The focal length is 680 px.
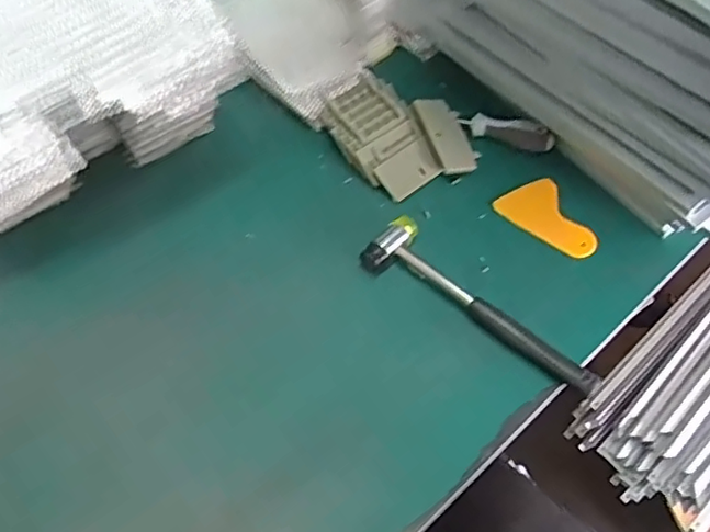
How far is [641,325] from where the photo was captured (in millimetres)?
1195

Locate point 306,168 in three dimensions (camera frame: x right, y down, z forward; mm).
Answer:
(-48, -99, 721)

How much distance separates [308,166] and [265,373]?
8.65 inches

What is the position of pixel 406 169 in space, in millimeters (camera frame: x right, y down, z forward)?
(53, -97, 697)

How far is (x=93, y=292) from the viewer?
0.715 m

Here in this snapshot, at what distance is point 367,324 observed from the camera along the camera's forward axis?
2.192 feet

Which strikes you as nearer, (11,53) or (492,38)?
(11,53)

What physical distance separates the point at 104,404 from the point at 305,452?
0.210 metres

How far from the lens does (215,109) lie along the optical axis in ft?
2.461

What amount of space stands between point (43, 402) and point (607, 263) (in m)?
0.574

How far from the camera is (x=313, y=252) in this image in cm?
68.8

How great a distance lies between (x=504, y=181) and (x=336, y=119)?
18.6 cm

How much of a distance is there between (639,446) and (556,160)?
0.326m

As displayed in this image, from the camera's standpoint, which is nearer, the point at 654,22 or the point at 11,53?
the point at 654,22

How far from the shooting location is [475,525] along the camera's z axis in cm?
72.9

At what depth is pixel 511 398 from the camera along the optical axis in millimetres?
598

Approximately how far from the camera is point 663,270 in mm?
615

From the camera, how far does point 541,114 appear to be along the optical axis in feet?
2.228

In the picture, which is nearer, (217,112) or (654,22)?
(654,22)

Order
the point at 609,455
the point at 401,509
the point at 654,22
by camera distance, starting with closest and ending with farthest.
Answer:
the point at 654,22 → the point at 401,509 → the point at 609,455

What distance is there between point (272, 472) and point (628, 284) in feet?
1.342

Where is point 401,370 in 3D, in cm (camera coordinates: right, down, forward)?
(4.5, 10.3, 65.9)

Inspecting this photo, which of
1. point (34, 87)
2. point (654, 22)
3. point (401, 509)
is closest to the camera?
point (654, 22)
